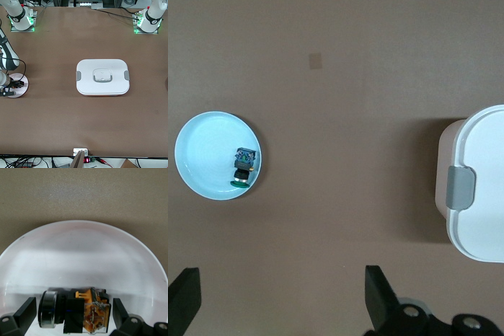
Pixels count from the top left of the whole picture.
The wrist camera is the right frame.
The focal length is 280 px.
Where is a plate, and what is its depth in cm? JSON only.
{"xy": [203, 152], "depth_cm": 59.5}
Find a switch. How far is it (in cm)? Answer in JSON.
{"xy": [243, 166], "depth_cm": 55.9}
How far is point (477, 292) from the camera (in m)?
0.587
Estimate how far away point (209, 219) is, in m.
0.621
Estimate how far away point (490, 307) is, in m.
0.590
